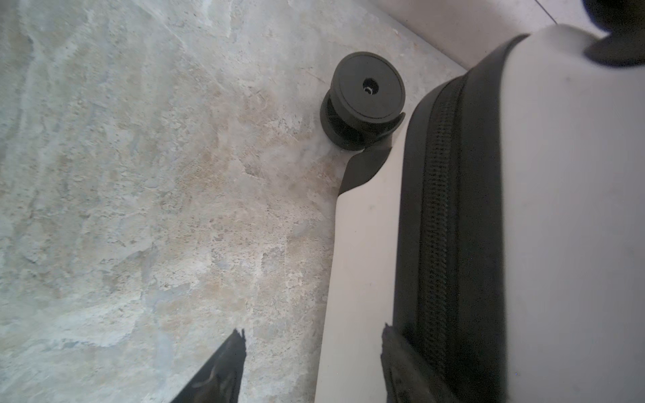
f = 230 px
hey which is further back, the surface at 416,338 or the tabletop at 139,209 the tabletop at 139,209
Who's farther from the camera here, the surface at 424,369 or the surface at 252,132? the surface at 252,132
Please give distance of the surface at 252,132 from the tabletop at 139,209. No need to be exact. 89 millimetres
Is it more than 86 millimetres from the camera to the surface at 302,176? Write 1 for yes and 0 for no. 1
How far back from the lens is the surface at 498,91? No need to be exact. 77 millimetres
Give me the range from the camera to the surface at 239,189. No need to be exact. 166 millimetres
